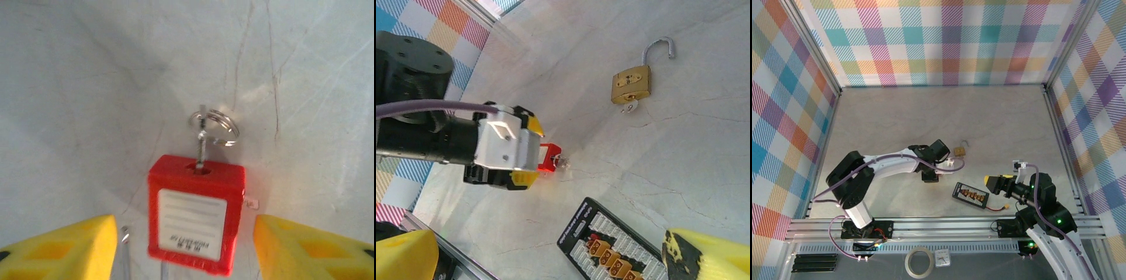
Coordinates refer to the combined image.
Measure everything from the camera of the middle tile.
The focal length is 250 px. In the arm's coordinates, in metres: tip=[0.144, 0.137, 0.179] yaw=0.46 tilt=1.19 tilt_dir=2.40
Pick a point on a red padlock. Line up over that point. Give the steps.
Red padlock: pixel (549, 157)
Spot straight below the gripper: (691, 279)
Offset right in the picture: about -0.134 m
Offset up in the picture: about 0.165 m
Picture right, in the arm's axes = (cos(yaw), sin(yaw)) = (cos(0.46), sin(0.46)) = (0.896, 0.444)
Picture up, in the arm's axes = (-sin(yaw), cos(yaw)) = (-0.444, 0.896)
Move = offset right * picture right + offset up * picture up = -0.134 * (0.896, 0.444) + 0.165 * (-0.444, 0.896) = (-0.193, 0.088) m
Target = tip + move = (0.144, 0.137) + (-0.193, 0.088) = (-0.049, 0.225) m
Length of the move = sqrt((-0.193)^2 + 0.088^2) = 0.212 m
Lined up before moving (within 0.02 m)? 0.212 >= 0.02, so no
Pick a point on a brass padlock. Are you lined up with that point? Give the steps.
Brass padlock: pixel (631, 84)
Spot straight below the gripper: (691, 279)
Offset right in the picture: about 0.003 m
Offset up in the picture: about 0.211 m
Picture right, in the arm's axes = (cos(yaw), sin(yaw)) = (cos(0.46), sin(0.46)) = (0.896, 0.444)
Picture up, in the arm's axes = (-sin(yaw), cos(yaw)) = (-0.444, 0.896)
Move = offset right * picture right + offset up * picture up = 0.003 * (0.896, 0.444) + 0.211 * (-0.444, 0.896) = (-0.091, 0.190) m
Target = tip + move = (0.144, 0.137) + (-0.091, 0.190) = (0.053, 0.327) m
Length of the move = sqrt((-0.091)^2 + 0.190^2) = 0.211 m
Lined up (within 0.02 m)? 0.211 >= 0.02, so no
